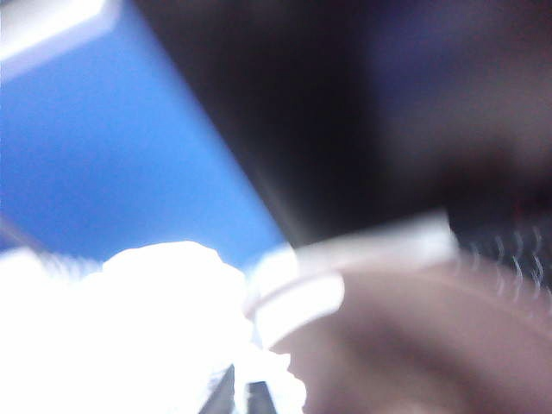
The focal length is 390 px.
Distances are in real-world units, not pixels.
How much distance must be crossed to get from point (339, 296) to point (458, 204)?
0.18 meters

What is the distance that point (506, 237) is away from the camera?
0.44m

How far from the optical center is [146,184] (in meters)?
0.49

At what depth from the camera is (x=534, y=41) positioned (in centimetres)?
24.9

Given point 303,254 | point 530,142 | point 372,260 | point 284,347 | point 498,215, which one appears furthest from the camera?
point 498,215

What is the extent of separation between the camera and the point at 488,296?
0.603 feet

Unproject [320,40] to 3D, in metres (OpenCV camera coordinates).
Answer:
(0.022, -0.099, 0.232)

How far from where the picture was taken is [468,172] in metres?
0.33

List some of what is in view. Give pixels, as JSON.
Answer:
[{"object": "bright white paper wad", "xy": [156, 328]}]

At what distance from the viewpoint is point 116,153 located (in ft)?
1.49

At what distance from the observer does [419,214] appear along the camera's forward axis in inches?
14.03

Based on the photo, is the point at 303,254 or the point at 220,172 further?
the point at 220,172

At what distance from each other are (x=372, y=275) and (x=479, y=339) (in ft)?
0.20

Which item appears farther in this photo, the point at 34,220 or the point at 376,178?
the point at 34,220

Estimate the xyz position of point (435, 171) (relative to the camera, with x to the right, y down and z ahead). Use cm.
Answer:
(12.4, -3.0, 32.0)

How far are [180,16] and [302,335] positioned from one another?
8.17 inches

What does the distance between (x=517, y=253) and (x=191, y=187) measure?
0.38 metres

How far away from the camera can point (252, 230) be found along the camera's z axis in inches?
22.21
